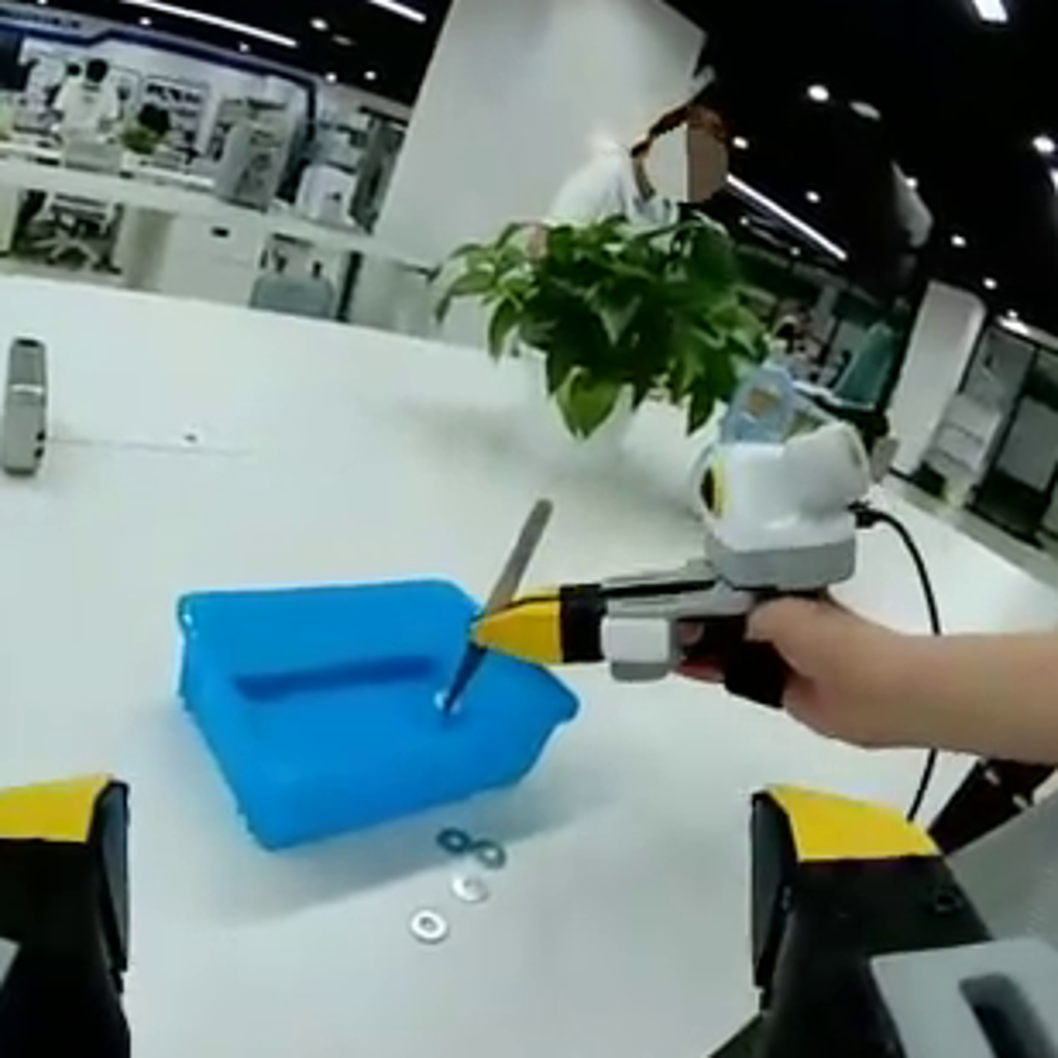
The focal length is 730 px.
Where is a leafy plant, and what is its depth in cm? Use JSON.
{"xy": [633, 314], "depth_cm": 75.2}
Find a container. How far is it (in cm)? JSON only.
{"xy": [314, 685], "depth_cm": 36.1}
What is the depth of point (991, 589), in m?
0.99
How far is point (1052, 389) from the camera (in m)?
3.99
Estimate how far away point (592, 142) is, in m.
3.05
